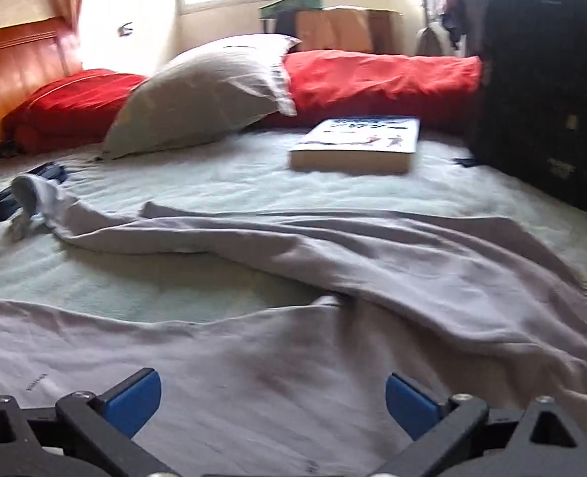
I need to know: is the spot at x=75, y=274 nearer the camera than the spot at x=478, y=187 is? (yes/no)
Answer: Yes.
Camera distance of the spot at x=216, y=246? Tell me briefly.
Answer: I'd say 31.5 cm.
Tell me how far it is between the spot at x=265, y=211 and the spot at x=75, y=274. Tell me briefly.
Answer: My estimate is 20.4 cm.
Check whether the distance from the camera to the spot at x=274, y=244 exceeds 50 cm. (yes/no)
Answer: No.
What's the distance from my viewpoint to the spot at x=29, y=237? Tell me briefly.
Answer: Approximately 41.1 cm.
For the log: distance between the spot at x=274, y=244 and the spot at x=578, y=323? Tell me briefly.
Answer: They're about 24.5 cm apart.
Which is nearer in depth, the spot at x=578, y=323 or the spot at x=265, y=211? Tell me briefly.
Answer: Going with the spot at x=578, y=323.
